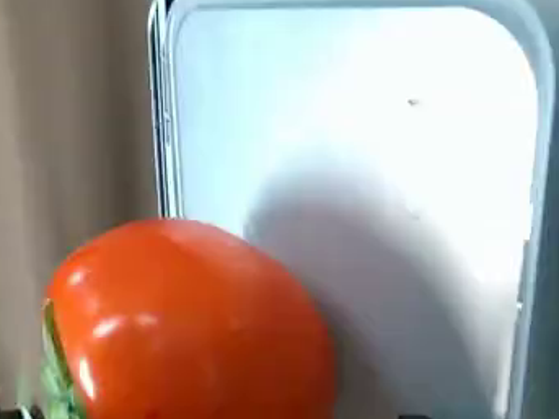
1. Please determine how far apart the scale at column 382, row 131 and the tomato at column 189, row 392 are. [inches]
2.8 in.
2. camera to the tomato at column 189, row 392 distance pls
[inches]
5.4 in.
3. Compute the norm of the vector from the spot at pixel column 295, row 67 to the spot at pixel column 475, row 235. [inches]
2.5 in.
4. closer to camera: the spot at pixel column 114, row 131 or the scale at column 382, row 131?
The scale at column 382, row 131.
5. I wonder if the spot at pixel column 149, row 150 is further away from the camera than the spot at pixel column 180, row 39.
Yes.
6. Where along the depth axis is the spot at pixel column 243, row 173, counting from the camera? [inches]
7.6 in.
